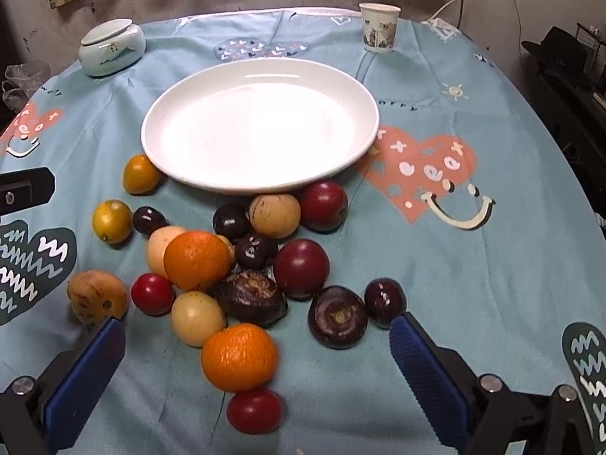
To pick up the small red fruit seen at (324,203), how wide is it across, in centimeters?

3.7 cm

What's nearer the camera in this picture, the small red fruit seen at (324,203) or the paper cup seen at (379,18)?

the small red fruit

